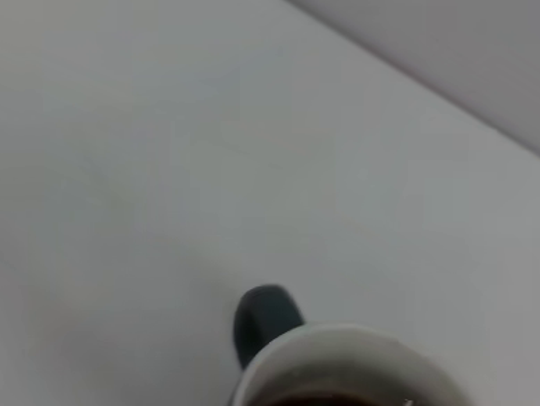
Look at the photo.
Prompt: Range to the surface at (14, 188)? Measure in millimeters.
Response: Somewhere near 407mm.

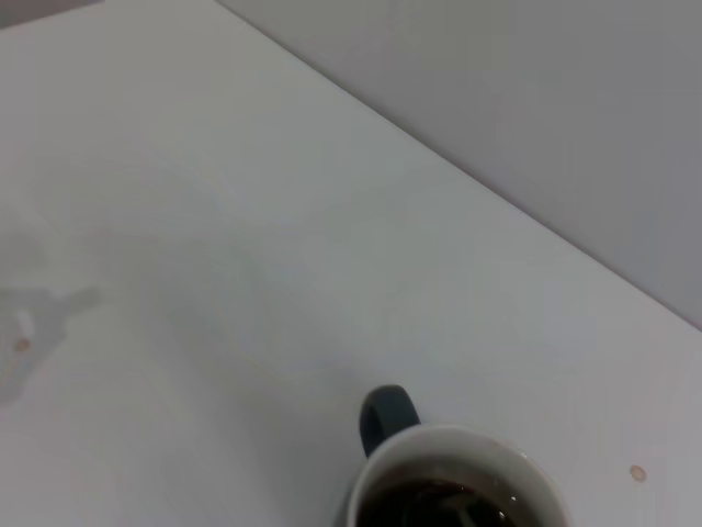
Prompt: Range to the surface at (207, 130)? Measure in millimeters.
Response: Somewhere near 505mm.

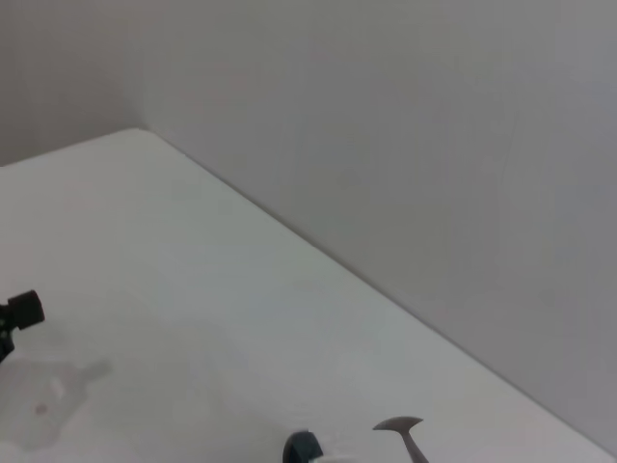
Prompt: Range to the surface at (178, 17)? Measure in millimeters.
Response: Somewhere near 638mm.

